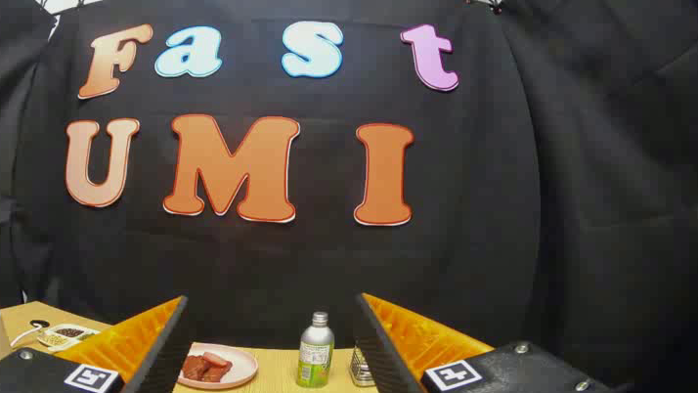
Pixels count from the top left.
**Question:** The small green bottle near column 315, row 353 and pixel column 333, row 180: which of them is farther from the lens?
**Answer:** Pixel column 333, row 180, I'd say.

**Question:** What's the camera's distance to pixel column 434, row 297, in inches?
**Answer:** Pixel column 434, row 297 sits about 33.4 inches away.

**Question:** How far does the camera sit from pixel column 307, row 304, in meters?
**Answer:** Roughly 0.798 meters.

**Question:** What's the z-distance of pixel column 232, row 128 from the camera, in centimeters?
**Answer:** Approximately 83.4 centimeters.

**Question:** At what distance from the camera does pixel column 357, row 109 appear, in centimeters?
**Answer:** It's about 89.4 centimeters away.

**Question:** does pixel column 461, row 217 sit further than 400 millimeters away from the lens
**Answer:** Yes.

